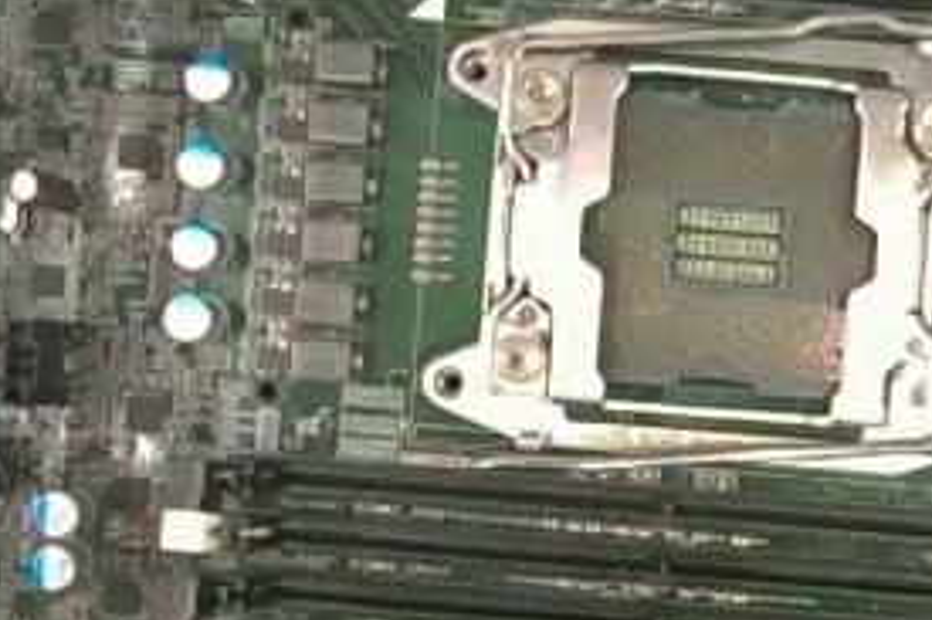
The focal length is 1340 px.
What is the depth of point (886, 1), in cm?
23.5
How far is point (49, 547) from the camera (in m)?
0.23
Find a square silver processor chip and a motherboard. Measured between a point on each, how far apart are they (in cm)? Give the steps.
Square silver processor chip: pixel (733, 201), depth ≈ 23.6 cm
Motherboard: pixel (604, 249), depth ≈ 23.5 cm
Difference across the image ≈ 2.4 cm
Depth difference = 23.6 - 23.5 = 0.1 cm
Distance = sqrt(difference across the image^2 + depth difference^2) = sqrt(2.4^2 + 0.1^2) = 2.4 cm
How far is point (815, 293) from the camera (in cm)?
23.6
